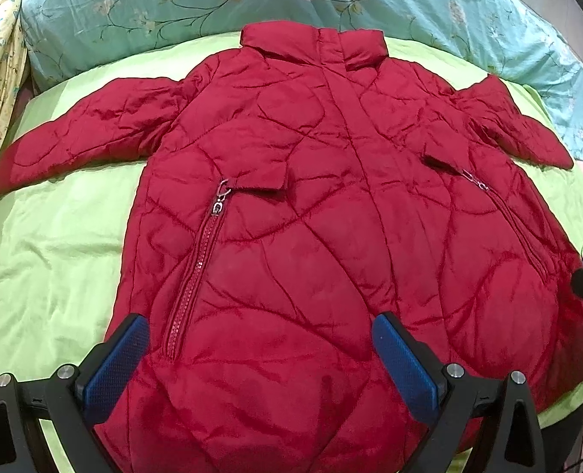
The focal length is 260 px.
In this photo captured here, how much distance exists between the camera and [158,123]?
27.3 centimetres

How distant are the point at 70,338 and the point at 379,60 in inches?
23.68

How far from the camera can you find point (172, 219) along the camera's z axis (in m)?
0.216

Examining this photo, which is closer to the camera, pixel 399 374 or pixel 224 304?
pixel 399 374

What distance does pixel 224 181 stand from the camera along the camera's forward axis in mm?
242

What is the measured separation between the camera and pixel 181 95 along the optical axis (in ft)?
0.908

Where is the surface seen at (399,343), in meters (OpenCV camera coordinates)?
(0.041, 0.039, 0.086)

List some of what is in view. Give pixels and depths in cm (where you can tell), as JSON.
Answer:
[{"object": "red quilted jacket", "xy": [317, 232], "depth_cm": 21.9}, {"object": "teal floral quilt", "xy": [197, 5]}, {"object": "lime green sheet", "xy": [51, 266], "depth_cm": 20.8}]

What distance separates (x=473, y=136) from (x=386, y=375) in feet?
1.109

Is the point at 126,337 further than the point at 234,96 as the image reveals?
No

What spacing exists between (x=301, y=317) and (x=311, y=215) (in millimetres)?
87

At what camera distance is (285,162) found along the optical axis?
0.762 feet

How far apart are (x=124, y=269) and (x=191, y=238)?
6.4 centimetres

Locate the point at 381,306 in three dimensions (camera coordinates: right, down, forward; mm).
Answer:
(73, 55, 199)

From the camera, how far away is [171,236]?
20.6 cm

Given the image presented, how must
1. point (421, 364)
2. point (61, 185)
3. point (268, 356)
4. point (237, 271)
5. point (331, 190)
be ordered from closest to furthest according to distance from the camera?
point (421, 364) < point (268, 356) < point (237, 271) < point (331, 190) < point (61, 185)

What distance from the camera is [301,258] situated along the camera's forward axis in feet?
0.679

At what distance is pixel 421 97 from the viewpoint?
34.5 cm
